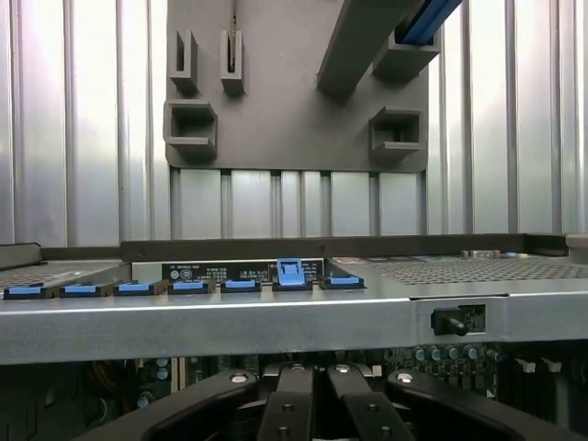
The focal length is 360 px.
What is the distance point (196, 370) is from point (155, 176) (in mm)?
150

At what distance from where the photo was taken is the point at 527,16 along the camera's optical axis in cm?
30.5

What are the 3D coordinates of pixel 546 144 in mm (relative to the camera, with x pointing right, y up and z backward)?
(215, 68, -304)

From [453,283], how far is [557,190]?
0.226 m

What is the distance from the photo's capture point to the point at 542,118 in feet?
0.998

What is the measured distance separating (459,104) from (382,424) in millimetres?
292

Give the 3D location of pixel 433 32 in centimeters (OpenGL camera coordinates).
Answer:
(9.5, 13.1, -24.3)

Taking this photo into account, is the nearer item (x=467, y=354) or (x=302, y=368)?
(x=302, y=368)

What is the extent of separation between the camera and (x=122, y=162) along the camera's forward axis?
0.926 feet

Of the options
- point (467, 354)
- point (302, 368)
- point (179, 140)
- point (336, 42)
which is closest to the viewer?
point (302, 368)

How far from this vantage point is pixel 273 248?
0.272 m

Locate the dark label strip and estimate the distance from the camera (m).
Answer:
(241, 270), 0.270 m

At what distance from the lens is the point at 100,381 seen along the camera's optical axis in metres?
0.196

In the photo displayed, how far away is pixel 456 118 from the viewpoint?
300 millimetres

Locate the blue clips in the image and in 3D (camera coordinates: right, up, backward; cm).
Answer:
[188,288], at (-4.0, -2.4, -13.9)

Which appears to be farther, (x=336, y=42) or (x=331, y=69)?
(x=331, y=69)

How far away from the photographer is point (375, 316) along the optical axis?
0.122 meters

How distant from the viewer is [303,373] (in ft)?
0.342

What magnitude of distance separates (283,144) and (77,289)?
18.9cm
